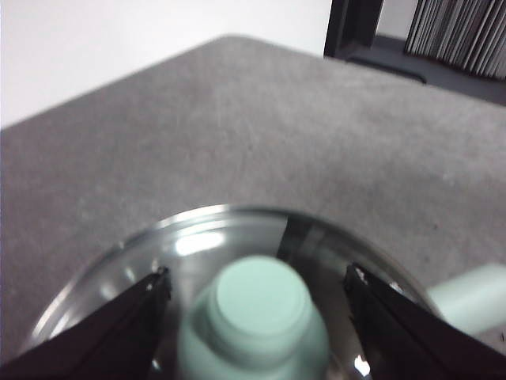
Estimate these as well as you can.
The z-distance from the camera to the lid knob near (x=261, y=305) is 10.3 cm.
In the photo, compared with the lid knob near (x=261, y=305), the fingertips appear higher.
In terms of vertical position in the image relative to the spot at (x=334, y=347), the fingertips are further up.
